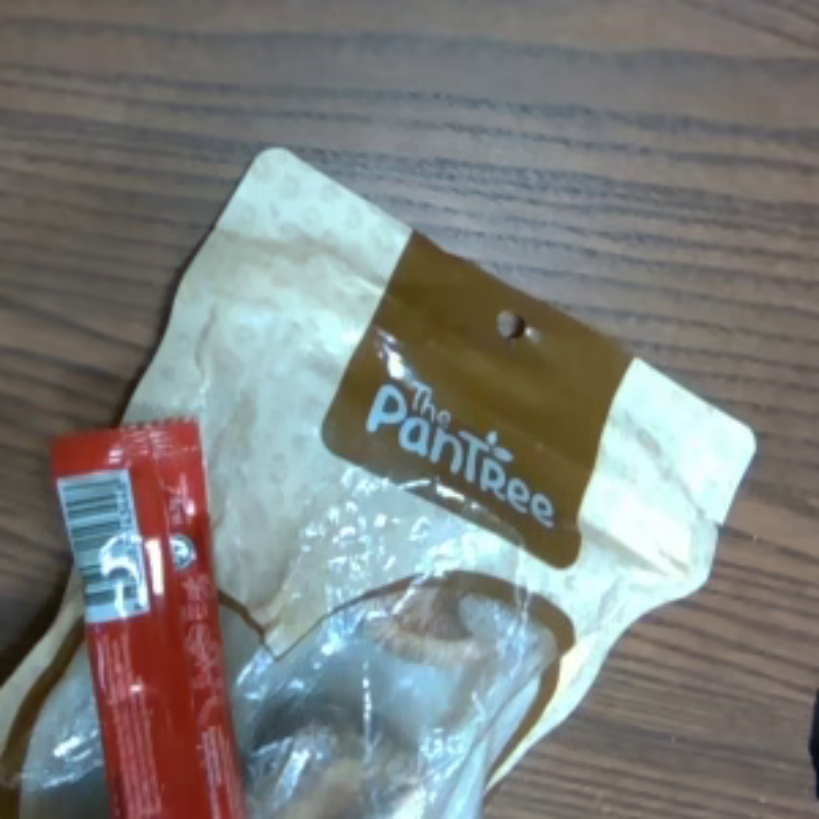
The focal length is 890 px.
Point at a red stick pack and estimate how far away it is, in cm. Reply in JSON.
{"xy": [129, 470], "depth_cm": 19.9}
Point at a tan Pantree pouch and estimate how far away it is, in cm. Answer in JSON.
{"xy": [476, 476], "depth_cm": 20.7}
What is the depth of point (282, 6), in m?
0.223
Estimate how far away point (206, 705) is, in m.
0.195
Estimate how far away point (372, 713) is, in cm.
21.0
